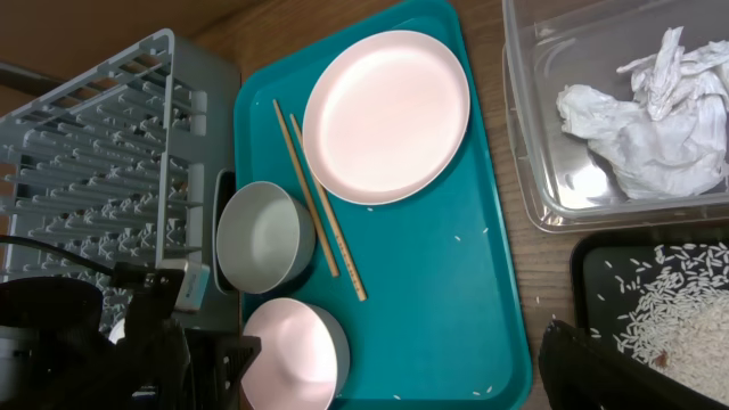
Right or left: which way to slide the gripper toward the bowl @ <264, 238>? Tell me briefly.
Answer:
Easy: left.
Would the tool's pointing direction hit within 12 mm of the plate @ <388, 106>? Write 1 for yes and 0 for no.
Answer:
0
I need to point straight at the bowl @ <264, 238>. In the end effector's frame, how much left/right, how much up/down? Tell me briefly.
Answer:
Go 119 mm left and 154 mm down.
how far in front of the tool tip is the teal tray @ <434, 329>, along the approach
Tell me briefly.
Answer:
Approximately 190 mm.
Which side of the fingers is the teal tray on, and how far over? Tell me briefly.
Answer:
Estimate: 66 mm right.
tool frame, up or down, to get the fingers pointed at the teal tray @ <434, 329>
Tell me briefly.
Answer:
Shift down.
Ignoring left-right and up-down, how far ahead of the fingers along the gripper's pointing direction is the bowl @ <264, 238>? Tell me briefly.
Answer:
Roughly 317 mm.
